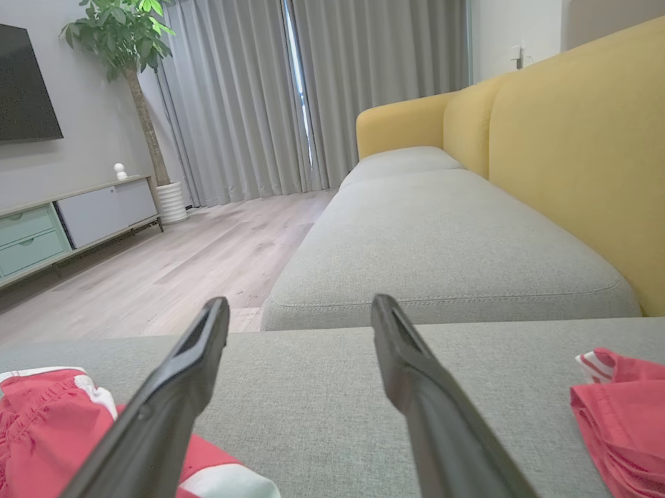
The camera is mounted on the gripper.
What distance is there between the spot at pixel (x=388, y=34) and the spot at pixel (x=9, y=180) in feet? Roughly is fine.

10

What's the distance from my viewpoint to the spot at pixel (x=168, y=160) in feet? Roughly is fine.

12

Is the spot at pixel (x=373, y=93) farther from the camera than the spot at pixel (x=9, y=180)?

Yep.

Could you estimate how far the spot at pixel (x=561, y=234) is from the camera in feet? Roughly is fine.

2

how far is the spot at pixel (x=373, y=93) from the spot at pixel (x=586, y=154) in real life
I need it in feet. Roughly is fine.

10

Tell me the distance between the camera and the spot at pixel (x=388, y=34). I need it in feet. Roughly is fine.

10

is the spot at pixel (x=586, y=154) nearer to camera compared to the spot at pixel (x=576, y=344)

Nope.

